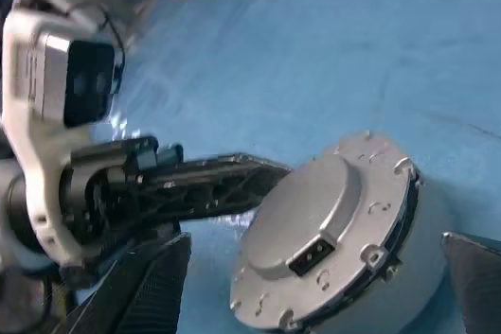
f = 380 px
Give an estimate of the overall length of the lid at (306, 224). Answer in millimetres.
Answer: Approx. 90 millimetres.
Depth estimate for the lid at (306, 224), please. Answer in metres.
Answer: Approx. 0.140 metres.
